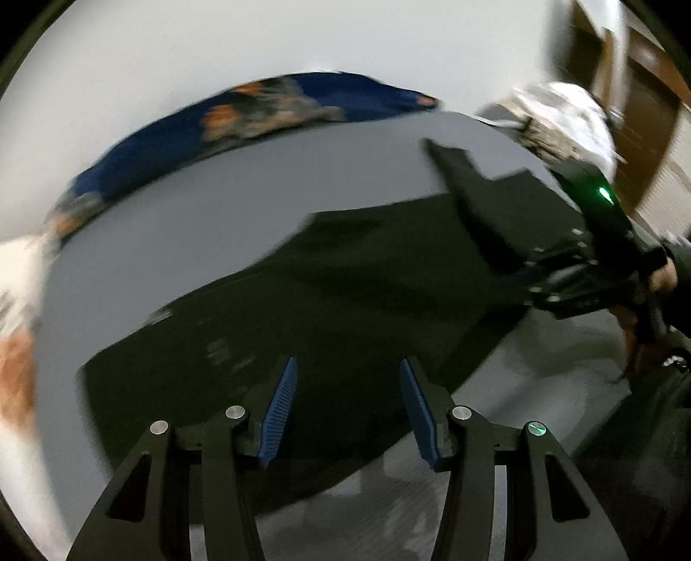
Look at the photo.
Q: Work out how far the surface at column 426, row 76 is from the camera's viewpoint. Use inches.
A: roughly 23.2 in
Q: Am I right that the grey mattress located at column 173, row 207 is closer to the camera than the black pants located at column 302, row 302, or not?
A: no
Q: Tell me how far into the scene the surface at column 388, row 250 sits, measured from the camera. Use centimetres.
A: roughly 27.9 cm
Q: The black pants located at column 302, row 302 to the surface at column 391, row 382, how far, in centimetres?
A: roughly 10.5 cm
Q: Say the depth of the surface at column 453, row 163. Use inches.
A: roughly 16.6 in
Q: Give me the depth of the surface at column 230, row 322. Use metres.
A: roughly 0.219 m
